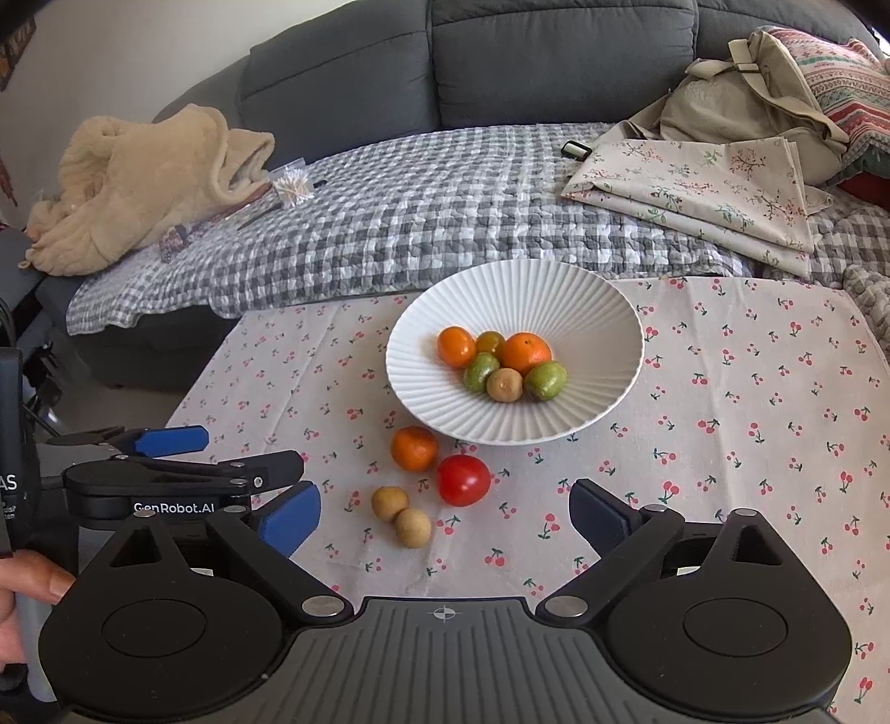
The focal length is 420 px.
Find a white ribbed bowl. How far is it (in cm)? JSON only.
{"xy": [591, 330], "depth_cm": 34.5}
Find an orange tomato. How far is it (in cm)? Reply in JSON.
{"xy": [415, 446], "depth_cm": 30.8}
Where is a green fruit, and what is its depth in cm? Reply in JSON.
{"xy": [545, 380], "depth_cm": 30.4}
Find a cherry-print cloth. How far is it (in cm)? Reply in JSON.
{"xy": [758, 395], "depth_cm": 27.5}
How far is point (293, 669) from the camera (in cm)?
4.2
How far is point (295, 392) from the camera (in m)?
0.43
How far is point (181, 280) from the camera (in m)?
0.66
